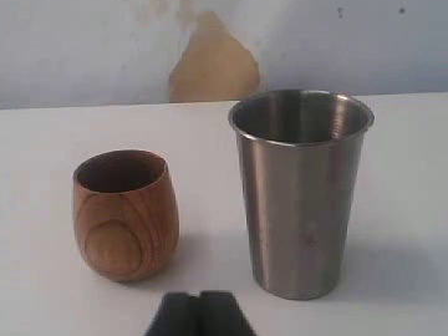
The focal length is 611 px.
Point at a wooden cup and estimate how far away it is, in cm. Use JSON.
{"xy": [123, 213], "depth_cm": 38.1}
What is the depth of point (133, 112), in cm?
69.8
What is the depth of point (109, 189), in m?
0.435
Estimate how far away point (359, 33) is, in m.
0.687
